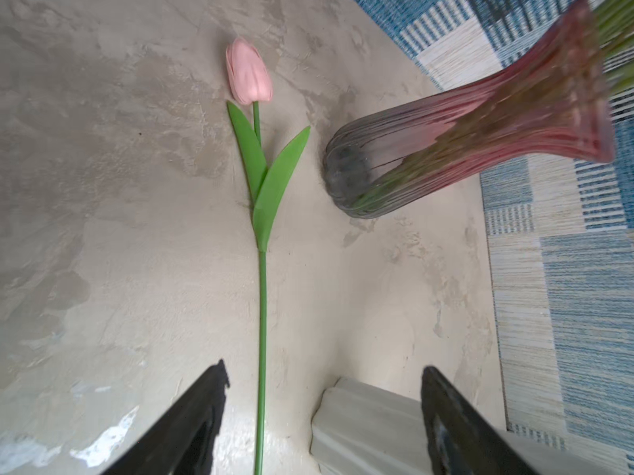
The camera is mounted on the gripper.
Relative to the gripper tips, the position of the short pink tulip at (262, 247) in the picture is higher.
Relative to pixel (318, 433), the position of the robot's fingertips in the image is higher.
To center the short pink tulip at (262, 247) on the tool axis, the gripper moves 5.5 cm left and 2.6 cm down.
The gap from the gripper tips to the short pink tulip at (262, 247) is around 14.7 cm.
